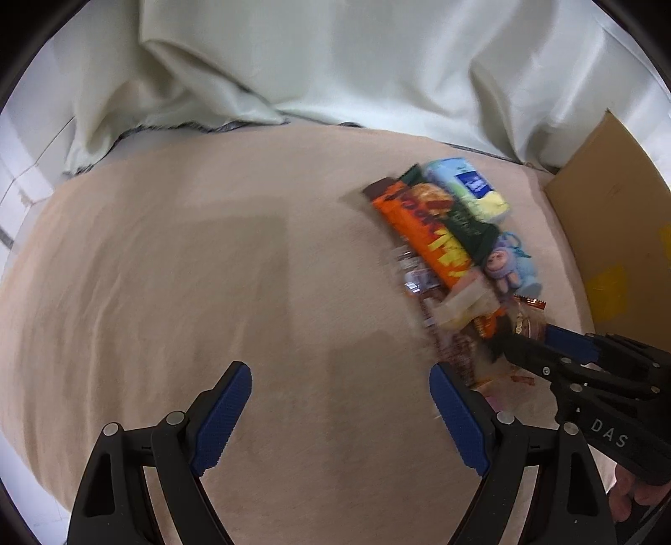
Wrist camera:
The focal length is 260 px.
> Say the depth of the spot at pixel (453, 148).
9.9 in, roughly.
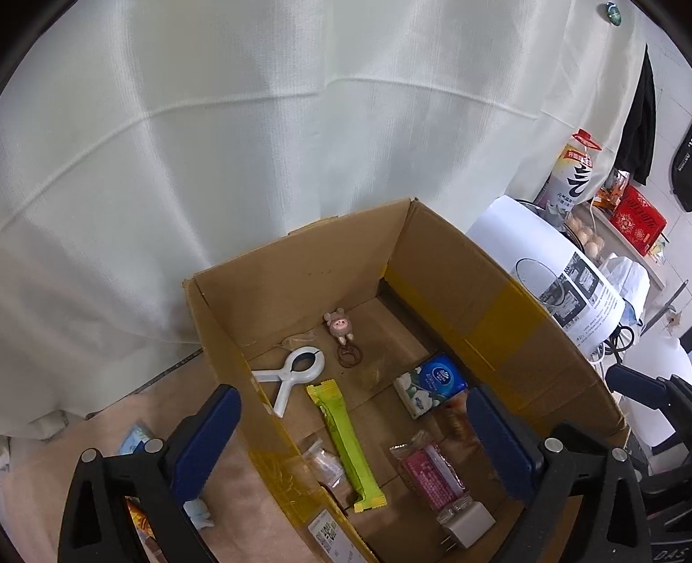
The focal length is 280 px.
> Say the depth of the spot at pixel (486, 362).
10.0 in, roughly.
